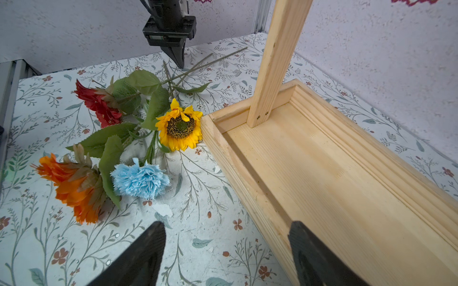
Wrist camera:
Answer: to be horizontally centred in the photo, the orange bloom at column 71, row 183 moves right.
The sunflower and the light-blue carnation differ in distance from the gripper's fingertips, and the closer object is the light-blue carnation.
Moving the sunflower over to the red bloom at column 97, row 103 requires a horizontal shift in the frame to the left.
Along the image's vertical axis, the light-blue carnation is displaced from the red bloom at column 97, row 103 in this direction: down.
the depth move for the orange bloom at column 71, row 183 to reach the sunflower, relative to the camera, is farther
